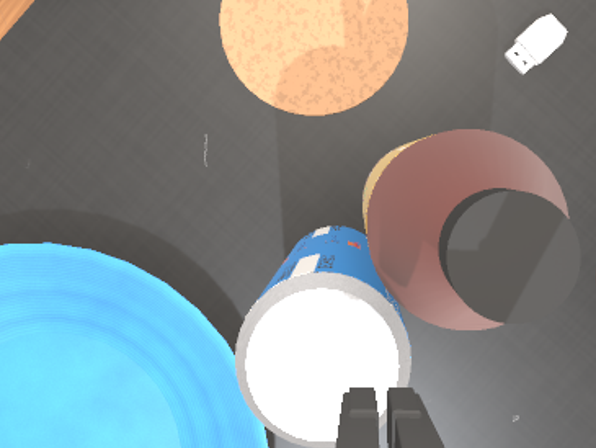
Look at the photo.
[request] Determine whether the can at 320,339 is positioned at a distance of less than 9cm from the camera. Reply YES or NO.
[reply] NO.
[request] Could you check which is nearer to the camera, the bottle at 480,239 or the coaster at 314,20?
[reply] bottle
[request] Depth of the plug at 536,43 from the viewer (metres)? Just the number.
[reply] 0.279
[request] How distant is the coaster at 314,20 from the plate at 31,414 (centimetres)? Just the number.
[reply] 25.1
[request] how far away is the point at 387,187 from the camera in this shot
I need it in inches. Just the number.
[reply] 7.0
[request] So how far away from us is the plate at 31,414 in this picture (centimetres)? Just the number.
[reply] 32.9
